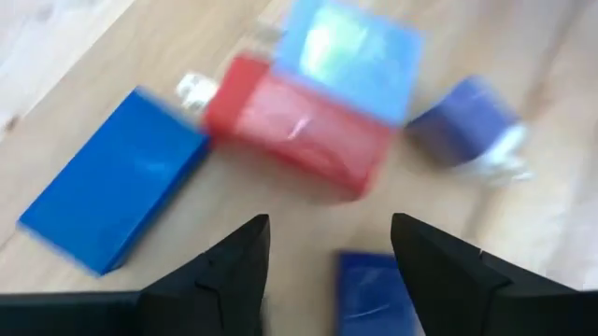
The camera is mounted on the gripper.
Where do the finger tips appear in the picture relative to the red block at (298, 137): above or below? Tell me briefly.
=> In the picture, the finger tips are below the red block at (298, 137).
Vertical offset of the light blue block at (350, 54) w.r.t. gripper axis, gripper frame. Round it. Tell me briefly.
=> 6 cm up relative to the gripper axis.
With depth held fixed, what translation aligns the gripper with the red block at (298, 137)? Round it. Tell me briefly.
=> Correction is 1 cm to the left and 3 cm up.
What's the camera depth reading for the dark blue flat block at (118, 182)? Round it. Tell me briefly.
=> It's roughly 11 cm from the lens.
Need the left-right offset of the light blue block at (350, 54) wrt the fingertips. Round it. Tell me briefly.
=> Something like 1 cm to the right.
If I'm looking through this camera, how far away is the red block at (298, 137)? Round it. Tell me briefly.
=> Estimated at 11 cm.
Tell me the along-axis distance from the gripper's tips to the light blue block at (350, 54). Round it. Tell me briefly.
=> That'd be 3 cm.
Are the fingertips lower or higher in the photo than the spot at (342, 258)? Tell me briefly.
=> The fingertips are higher in the photo.
